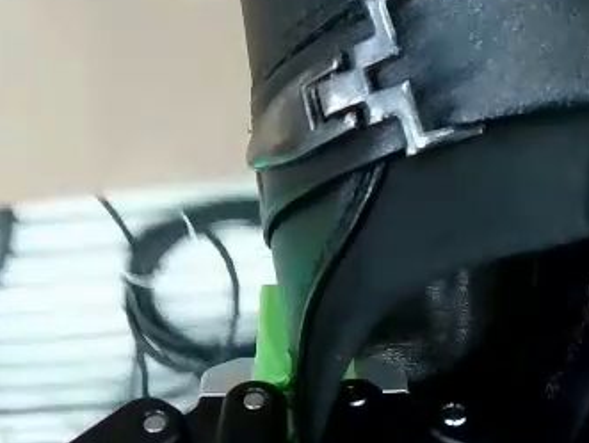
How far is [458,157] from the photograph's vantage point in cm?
8.1

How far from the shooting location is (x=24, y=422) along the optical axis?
582 mm

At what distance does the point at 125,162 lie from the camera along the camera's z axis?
320 mm

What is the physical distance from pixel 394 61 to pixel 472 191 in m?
0.020

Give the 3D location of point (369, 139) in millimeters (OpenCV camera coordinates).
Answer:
(10, -11, 84)

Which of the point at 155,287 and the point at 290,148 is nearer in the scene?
the point at 290,148

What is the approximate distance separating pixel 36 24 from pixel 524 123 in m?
0.257

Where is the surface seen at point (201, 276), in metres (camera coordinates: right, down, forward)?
(-0.077, 0.047, 0.537)

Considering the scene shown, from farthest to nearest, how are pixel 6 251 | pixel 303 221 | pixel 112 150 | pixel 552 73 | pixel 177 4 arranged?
pixel 6 251 → pixel 112 150 → pixel 177 4 → pixel 303 221 → pixel 552 73

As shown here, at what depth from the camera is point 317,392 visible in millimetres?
104

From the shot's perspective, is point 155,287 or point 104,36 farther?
point 155,287

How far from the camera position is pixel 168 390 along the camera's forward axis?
58.9 centimetres

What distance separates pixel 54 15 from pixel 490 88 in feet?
0.820

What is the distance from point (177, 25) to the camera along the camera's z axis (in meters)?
0.288

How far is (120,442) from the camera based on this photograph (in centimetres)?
10.1

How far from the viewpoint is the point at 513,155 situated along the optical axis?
79 mm

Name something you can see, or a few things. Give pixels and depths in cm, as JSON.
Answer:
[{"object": "metal buckle", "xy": [374, 93], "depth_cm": 8.3}]

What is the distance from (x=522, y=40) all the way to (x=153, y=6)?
0.779 feet
